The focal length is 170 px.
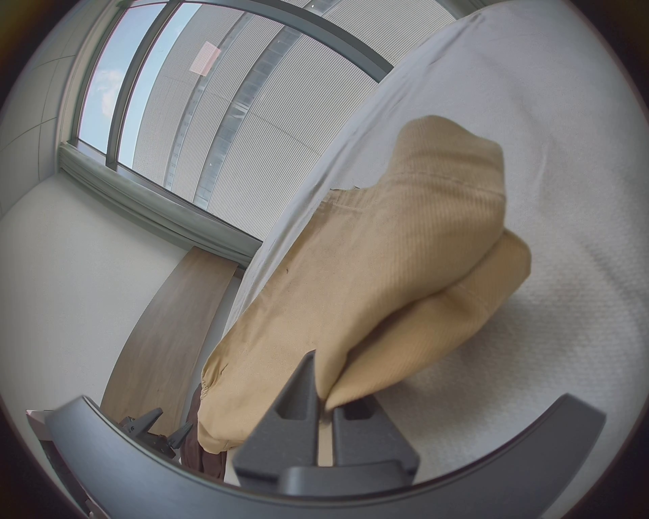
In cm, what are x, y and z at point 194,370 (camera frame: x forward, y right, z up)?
(67.7, -65.8, -56.0)

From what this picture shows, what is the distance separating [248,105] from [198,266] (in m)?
1.109

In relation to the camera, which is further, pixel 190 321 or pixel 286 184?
pixel 286 184

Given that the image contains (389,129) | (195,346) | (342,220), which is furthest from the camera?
(195,346)

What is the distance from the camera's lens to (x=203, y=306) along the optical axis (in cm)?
93.4

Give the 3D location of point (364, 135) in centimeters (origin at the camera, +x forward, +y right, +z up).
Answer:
(29.0, 7.8, 24.0)

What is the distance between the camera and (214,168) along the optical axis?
1.002 metres

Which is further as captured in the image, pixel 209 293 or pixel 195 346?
pixel 209 293

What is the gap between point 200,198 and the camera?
112.6 centimetres

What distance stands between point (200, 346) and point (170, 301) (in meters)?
0.332

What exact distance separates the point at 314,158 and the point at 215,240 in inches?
34.94

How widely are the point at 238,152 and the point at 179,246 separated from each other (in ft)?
2.818

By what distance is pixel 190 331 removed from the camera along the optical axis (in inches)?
31.10

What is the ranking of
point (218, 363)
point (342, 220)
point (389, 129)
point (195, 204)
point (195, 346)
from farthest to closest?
point (195, 204), point (195, 346), point (218, 363), point (389, 129), point (342, 220)

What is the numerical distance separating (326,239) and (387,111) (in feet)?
0.946

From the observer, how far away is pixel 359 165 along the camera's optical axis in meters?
0.238

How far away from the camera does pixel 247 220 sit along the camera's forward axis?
3.960ft

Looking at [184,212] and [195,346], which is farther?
[184,212]

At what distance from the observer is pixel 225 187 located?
106.3 centimetres

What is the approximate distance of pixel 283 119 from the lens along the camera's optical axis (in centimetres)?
84.8

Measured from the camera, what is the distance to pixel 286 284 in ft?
0.742

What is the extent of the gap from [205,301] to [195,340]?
10.25 inches

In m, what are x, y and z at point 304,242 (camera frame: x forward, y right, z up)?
(0.231, -0.025, 0.023)
